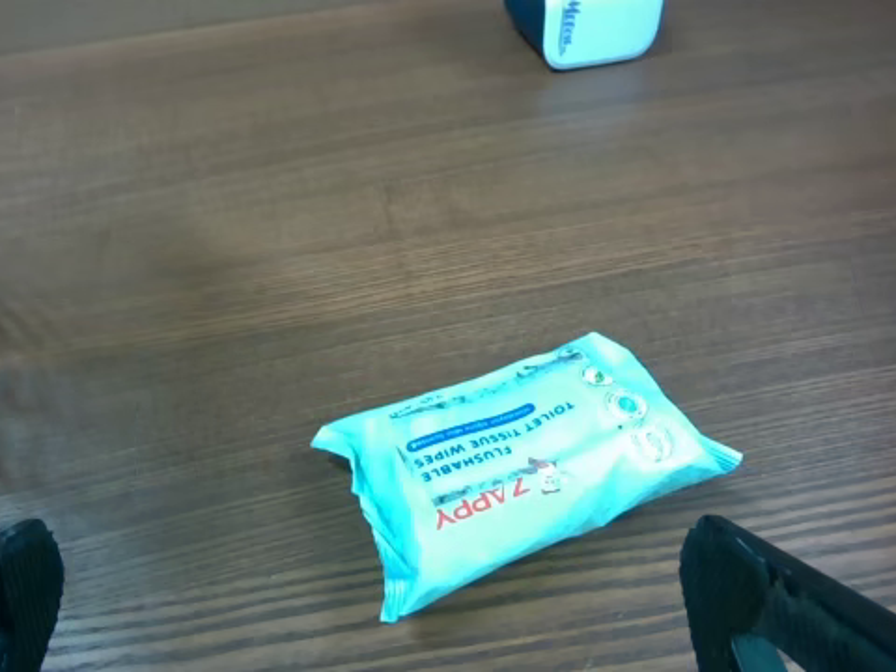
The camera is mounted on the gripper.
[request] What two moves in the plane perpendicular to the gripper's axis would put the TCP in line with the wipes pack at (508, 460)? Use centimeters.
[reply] Right by 4.6 centimeters, down by 5.6 centimeters
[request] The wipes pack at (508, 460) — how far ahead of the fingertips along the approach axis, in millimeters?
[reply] 96 millimeters
